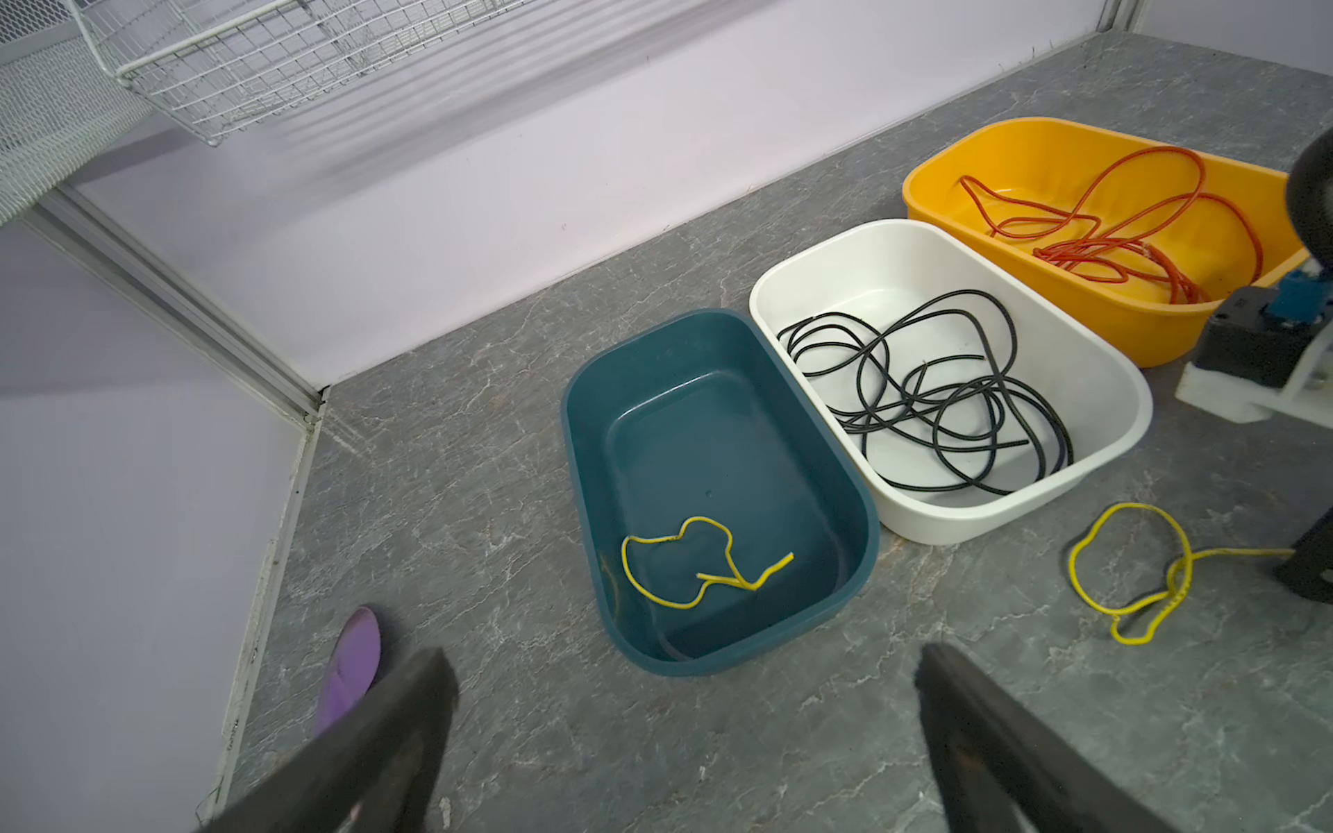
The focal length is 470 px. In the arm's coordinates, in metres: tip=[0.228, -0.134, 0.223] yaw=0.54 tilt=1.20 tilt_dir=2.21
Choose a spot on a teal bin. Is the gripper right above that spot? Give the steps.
Teal bin: pixel (696, 432)
Going straight down, the gripper lands at: (769, 786)
Offset right in the image ~ -0.029 m
Offset up in the image ~ 0.225 m
Image right, in the arm's axes = (cos(yaw), sin(yaw)) = (cos(0.54), sin(0.54)) = (0.858, 0.514)
Image up, in the arm's axes = (-sin(yaw), cos(yaw)) = (-0.514, 0.858)
Move = offset right * image right + offset up * image up = -0.029 * (0.858, 0.514) + 0.225 * (-0.514, 0.858) = (-0.141, 0.178) m
Target = tip + move = (0.228, -0.134) + (-0.141, 0.178) = (0.087, 0.044) m
Distance to move = sqrt((-0.141)**2 + 0.178**2) = 0.227 m
Lined up (within 0.02 m)? 0.227 >= 0.02, so no
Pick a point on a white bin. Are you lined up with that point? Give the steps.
White bin: pixel (872, 273)
Going straight down, the gripper lands at: (769, 786)
Offset right in the image ~ 0.143 m
Offset up in the image ~ 0.341 m
Image right, in the arm's axes = (cos(yaw), sin(yaw)) = (cos(0.54), sin(0.54)) = (0.858, 0.514)
Image up, in the arm's axes = (-sin(yaw), cos(yaw)) = (-0.514, 0.858)
Move = offset right * image right + offset up * image up = 0.143 * (0.858, 0.514) + 0.341 * (-0.514, 0.858) = (-0.053, 0.366) m
Target = tip + move = (0.228, -0.134) + (-0.053, 0.366) = (0.175, 0.232) m
Distance to move = sqrt((-0.053)**2 + 0.366**2) = 0.370 m
Lined up (within 0.02 m)? 0.370 >= 0.02, so no
